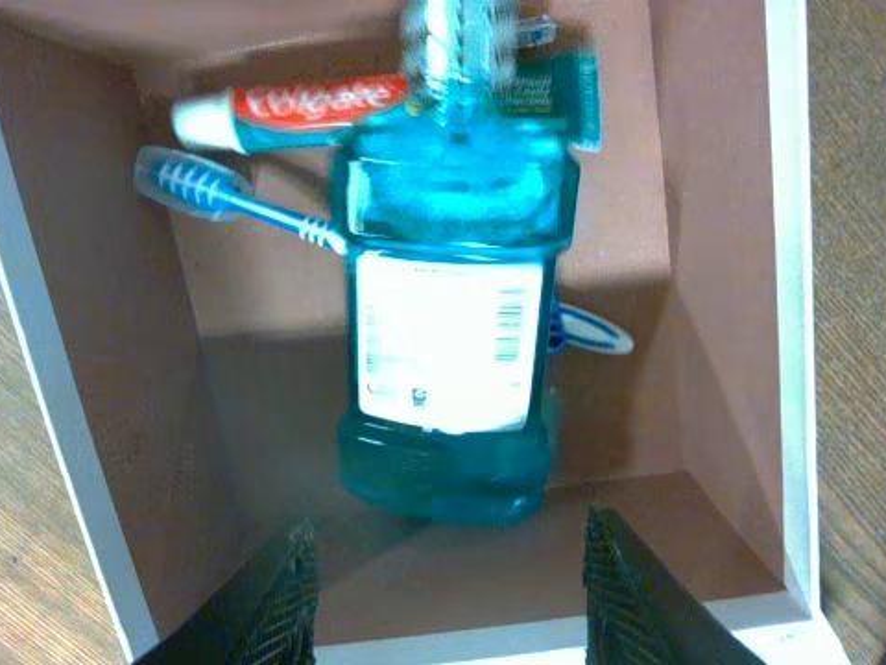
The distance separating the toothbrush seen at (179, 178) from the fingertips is 17 centimeters.
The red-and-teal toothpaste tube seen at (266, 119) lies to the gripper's left.
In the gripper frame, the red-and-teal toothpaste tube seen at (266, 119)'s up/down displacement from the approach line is 5 centimeters up.
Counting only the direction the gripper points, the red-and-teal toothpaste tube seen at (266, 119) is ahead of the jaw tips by 13 centimeters.
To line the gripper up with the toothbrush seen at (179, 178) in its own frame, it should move 9 centimeters left and 3 centimeters up.
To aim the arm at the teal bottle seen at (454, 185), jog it 1 centimeter to the right and 4 centimeters up.
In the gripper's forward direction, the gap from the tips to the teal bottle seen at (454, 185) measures 10 centimeters.
